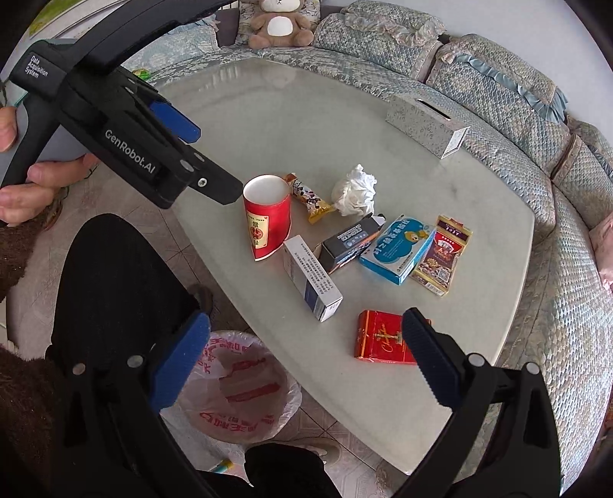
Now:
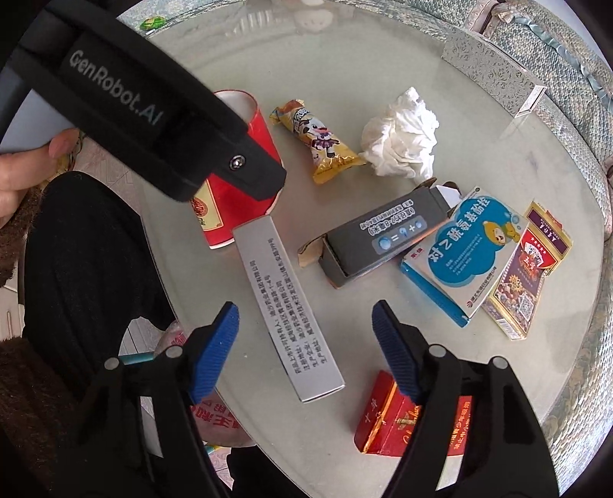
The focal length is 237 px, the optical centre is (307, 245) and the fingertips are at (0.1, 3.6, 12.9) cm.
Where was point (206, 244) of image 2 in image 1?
[252, 258]
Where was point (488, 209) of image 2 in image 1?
[408, 225]
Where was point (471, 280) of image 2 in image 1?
[397, 260]
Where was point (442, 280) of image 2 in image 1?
[382, 261]
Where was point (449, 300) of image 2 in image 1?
[386, 270]
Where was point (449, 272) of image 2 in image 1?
[385, 258]
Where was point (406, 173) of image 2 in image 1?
[358, 212]
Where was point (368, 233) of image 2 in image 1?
[341, 240]
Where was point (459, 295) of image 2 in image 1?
[392, 267]
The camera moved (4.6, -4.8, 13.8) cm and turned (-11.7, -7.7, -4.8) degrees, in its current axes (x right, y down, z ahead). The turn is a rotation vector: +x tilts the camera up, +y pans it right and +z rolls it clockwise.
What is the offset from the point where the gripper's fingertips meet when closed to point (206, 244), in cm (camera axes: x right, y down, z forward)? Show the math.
Match in image 1: (252, 258)
Lens distortion: small
Without the rotation = (252, 258) rotated by (11.7, 7.7, 4.8) degrees = (286, 206)
Disparity in x = 286 - 206 = 80 px
Pixels from centre = 286 - 307 = -21 px
Depth = (focal length * move right - pixels from centre * move ahead) / disparity = (237 * 4.6 - (-21) * 13.8) / 80 = (1090.2 - (-289.8)) / 80 = 1380 / 80 = 17.2 cm
Right of the camera ~ -7.8 cm
Down from the camera ~ -0.1 cm
From the fingertips = (right, down, depth) - fingertips = (-7.8, -0.1, 17.2) - (0.1, 3.6, 12.9) = (-7.9, -3.7, 4.3) cm
Is that point where the fingertips would close? no
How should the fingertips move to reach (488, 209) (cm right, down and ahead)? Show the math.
Match in image 1: (408, 225)
Lens distortion: too large to triangulate
Depth by eye ~ 14.7 cm
Right of the camera ~ 14.6 cm
Down from the camera ~ -2.9 cm
From the fingertips = (right, down, depth) - fingertips = (14.6, -2.9, 14.7) - (0.1, 3.6, 12.9) = (14.5, -6.5, 1.8) cm
Is that point where the fingertips would close? no
